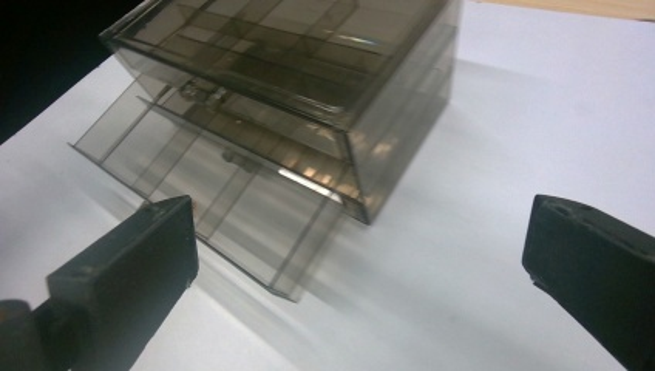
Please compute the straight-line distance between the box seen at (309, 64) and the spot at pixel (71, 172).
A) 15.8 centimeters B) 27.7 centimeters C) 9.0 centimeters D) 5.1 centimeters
B
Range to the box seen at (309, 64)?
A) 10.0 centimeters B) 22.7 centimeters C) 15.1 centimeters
B
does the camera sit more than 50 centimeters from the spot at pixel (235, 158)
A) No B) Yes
A
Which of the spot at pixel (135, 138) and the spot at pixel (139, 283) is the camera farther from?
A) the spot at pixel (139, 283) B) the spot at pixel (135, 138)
B
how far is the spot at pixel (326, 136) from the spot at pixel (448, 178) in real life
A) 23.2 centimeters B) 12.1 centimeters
B
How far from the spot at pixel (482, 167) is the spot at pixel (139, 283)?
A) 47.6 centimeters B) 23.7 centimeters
B
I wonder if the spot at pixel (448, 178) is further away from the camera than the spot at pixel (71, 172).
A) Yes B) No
B
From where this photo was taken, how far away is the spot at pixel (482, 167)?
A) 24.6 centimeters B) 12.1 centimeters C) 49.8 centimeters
A
